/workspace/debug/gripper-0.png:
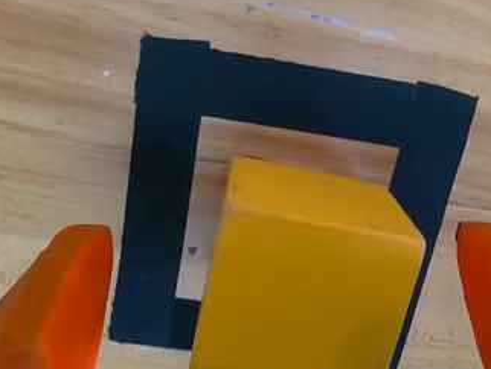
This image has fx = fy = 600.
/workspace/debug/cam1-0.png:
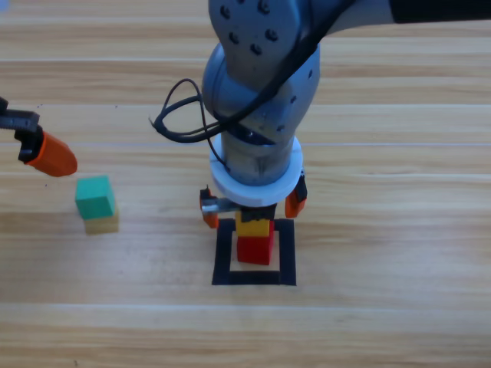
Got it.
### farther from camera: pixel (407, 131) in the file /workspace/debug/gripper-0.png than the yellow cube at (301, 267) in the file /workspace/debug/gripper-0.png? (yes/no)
Yes.

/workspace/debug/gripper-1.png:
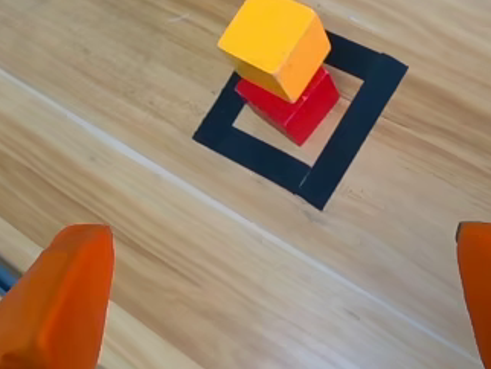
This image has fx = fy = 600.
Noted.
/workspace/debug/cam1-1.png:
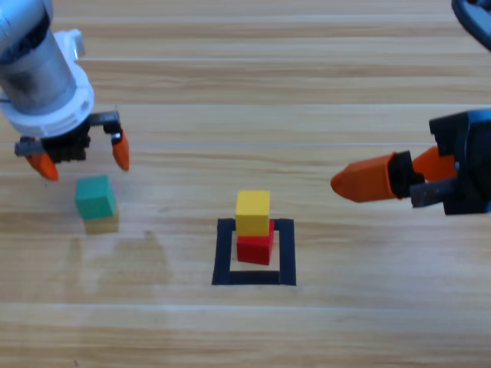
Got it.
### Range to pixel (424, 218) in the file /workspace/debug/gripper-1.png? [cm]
33.9cm.

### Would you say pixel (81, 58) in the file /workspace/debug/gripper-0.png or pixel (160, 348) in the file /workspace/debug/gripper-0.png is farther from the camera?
Pixel (160, 348) in the file /workspace/debug/gripper-0.png.

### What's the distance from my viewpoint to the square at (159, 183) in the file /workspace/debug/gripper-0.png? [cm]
19.0cm.

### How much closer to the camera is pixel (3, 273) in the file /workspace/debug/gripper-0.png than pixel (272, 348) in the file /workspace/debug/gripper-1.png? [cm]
15.1cm.

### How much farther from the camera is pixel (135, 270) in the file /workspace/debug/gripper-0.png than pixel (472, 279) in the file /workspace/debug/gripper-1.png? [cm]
6.3cm.

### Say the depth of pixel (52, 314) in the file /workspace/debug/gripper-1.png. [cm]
10.5cm.

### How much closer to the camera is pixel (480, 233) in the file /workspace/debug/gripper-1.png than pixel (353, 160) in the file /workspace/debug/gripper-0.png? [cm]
5.5cm.

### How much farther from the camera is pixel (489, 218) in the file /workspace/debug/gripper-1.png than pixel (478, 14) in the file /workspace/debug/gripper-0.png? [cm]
15.3cm.

